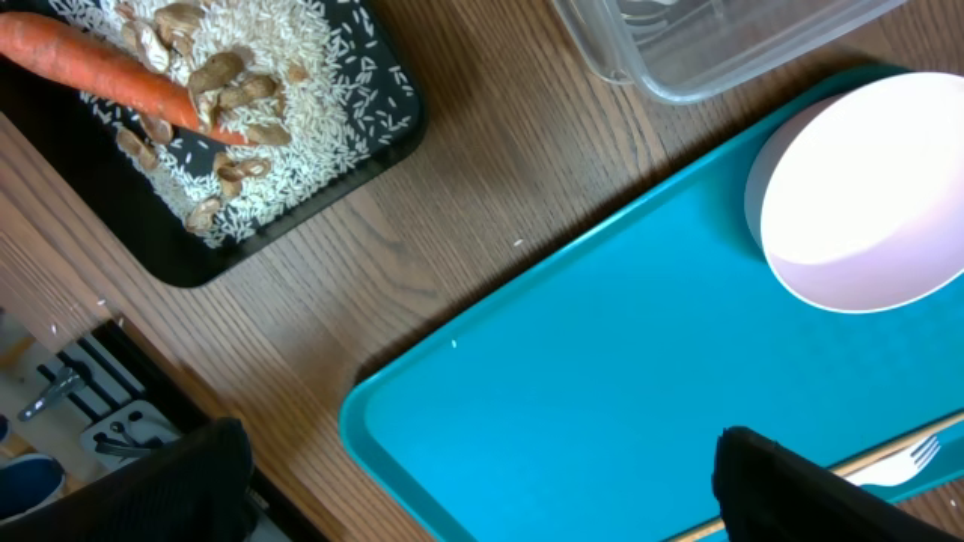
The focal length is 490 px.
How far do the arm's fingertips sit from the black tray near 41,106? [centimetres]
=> approximately 33.1 cm
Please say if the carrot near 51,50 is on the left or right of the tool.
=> left
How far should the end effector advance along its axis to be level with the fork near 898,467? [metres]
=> approximately 0.182 m
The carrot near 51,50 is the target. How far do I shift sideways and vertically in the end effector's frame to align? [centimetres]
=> left 21.8 cm, up 6.5 cm
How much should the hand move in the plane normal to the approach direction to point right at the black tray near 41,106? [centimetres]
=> left 24.9 cm, up 3.7 cm
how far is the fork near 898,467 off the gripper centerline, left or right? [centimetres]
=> right 29.9 cm
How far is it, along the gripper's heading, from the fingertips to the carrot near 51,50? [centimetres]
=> approximately 19.8 cm
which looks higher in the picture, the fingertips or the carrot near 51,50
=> the carrot near 51,50
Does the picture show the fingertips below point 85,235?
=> yes
